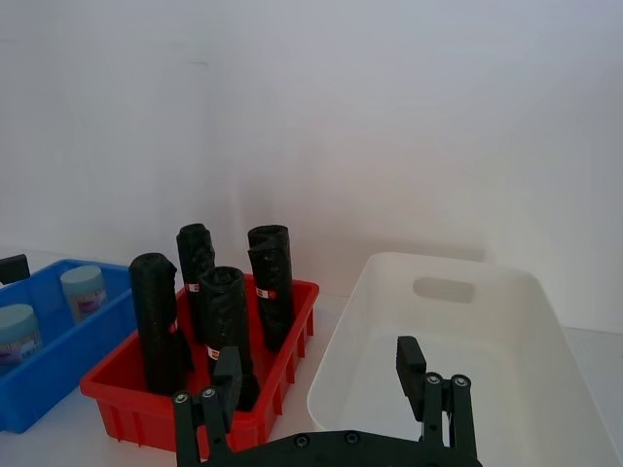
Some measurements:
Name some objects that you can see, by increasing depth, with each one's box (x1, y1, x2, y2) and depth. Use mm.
black garbage bag roll: [199, 267, 259, 412]; 326 mm
red plastic basket: [81, 274, 319, 458]; 345 mm
blue plastic basket: [0, 260, 135, 433]; 376 mm
black garbage bag roll: [129, 253, 192, 395]; 389 mm
black garbage bag roll: [248, 225, 295, 352]; 427 mm
black garbage bag roll: [176, 223, 215, 343]; 448 mm
white plastic bin: [308, 253, 621, 467]; 471 mm
jar with blue lid: [60, 266, 107, 324]; 505 mm

